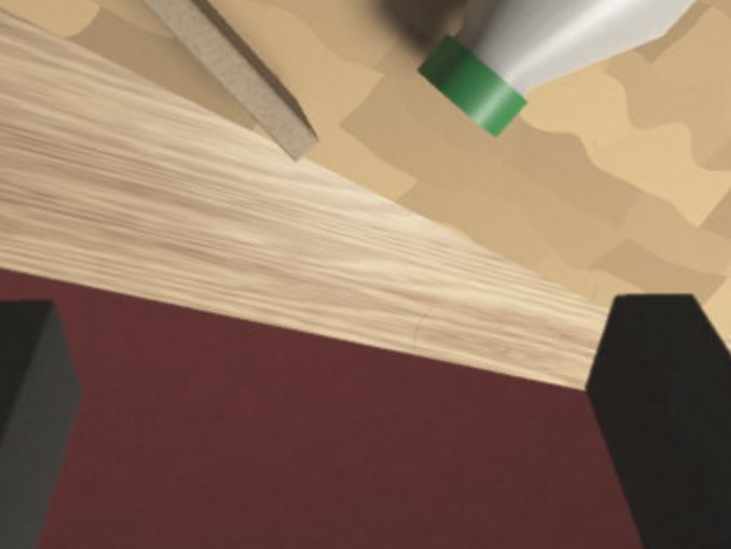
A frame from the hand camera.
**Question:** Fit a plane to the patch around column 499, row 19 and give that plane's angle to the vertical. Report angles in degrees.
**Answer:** 33°.

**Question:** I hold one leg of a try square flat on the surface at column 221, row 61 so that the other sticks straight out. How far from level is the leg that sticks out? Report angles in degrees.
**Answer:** 90°.

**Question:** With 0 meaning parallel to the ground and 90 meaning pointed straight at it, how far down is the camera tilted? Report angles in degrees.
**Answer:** 52°.

